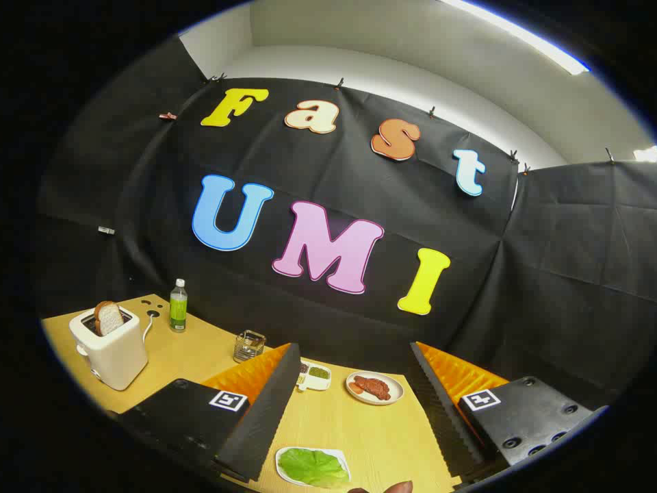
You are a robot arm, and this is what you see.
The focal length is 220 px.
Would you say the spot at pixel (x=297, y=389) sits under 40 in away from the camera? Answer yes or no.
Yes

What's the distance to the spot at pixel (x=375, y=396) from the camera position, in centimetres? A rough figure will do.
It's 52 cm away.

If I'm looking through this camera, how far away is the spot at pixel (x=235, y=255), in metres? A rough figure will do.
Approximately 0.80 m.

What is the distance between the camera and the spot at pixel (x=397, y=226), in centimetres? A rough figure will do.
79 cm.

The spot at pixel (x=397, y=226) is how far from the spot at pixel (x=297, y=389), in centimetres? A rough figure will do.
Estimated: 71 cm.

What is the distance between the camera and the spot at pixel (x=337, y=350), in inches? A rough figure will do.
The depth is 31 in.

